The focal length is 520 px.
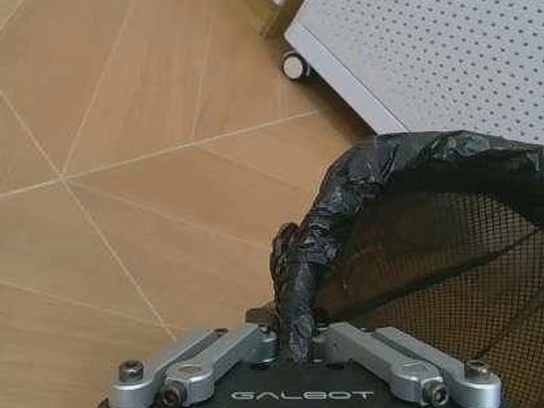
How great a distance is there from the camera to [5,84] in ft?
2.02

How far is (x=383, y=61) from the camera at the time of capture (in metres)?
0.84

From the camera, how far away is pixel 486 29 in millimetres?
728

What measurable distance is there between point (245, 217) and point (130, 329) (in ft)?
0.77

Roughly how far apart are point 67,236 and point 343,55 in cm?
56.5

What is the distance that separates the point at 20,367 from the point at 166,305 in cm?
15.3

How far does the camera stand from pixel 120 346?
0.48 metres

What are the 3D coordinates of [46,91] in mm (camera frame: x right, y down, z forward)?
(-285, -143, 643)

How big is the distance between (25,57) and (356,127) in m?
0.58

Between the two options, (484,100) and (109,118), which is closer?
(109,118)

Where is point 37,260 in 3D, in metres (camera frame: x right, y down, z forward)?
(-0.227, 0.055, 0.494)

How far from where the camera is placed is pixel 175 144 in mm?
700

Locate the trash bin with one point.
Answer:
(521, 270)

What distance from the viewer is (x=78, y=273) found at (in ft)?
1.66

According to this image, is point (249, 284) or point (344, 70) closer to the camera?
point (249, 284)

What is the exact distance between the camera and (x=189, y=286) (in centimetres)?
56.7

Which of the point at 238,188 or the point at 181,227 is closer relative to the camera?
the point at 181,227

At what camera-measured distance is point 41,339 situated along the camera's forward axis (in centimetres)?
45.0
